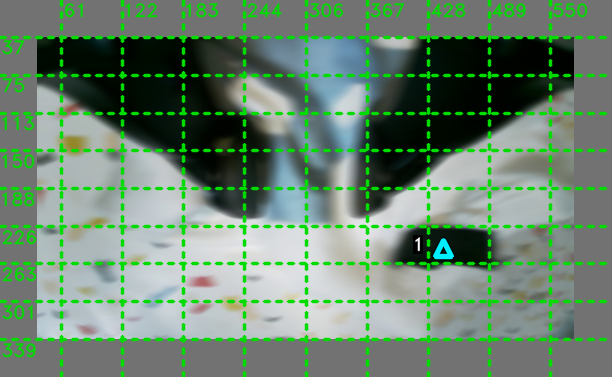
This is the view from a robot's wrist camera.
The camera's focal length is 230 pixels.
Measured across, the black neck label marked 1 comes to 1 inch.
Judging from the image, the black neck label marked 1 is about 3 inches long.
